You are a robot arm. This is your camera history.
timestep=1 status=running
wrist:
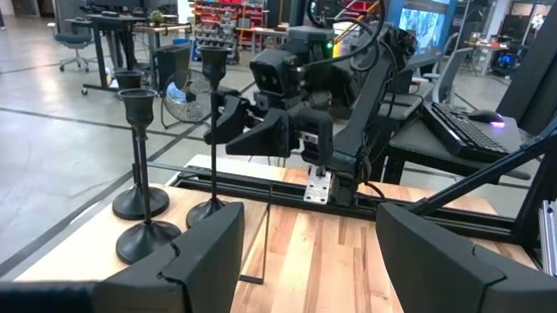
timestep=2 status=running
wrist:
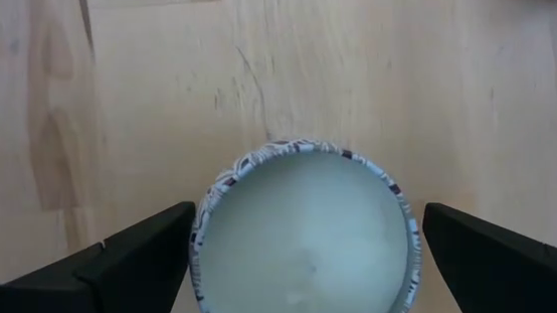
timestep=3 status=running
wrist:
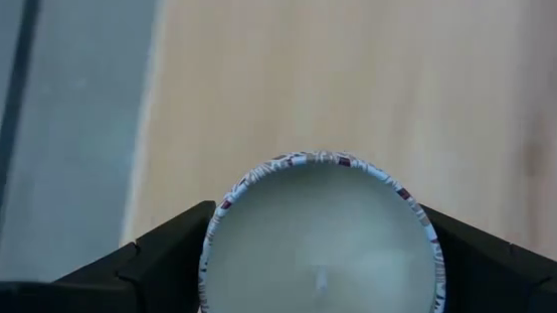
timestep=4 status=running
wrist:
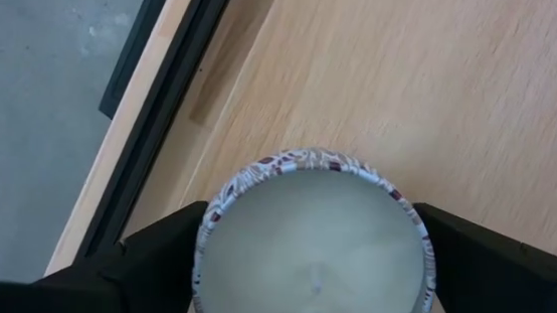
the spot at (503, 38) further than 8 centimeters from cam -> Yes.
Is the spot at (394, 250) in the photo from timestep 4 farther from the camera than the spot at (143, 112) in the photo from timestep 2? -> No.
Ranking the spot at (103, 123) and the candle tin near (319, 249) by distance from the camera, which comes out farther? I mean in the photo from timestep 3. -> The spot at (103, 123).
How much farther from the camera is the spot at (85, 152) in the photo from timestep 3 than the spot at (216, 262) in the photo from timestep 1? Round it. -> 122 centimeters.
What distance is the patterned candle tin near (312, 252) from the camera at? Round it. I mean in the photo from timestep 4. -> 8 centimeters.
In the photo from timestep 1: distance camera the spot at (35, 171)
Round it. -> 227 centimeters.
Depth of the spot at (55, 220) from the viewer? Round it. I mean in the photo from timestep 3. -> 128 centimeters.
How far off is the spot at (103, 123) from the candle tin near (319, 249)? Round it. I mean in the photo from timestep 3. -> 141 centimeters.
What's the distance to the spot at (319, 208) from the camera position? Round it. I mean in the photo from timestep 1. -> 70 centimeters.
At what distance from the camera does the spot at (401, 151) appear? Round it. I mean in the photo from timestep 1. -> 95 centimeters.
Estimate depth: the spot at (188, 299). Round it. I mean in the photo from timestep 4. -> 9 centimeters.
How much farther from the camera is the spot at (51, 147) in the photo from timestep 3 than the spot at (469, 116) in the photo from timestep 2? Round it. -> 120 centimeters.
